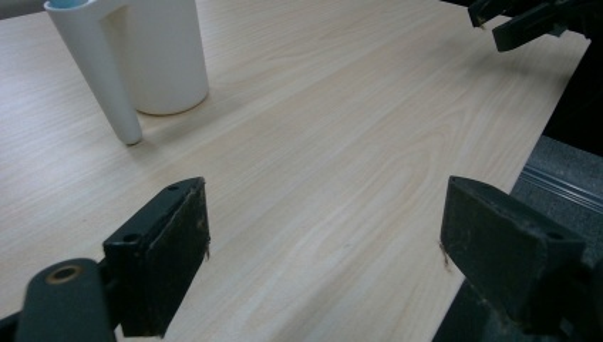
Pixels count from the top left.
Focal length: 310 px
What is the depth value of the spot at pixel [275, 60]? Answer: 13 in.
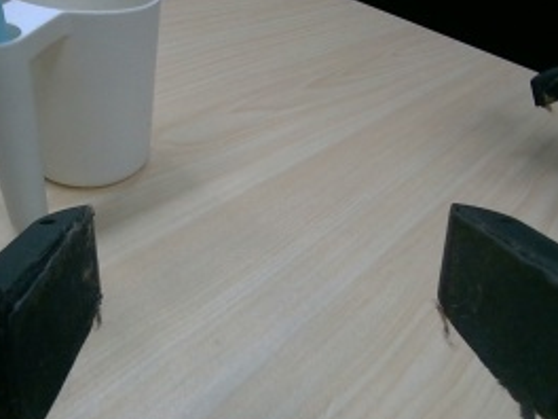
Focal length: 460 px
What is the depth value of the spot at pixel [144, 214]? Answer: 9 in.
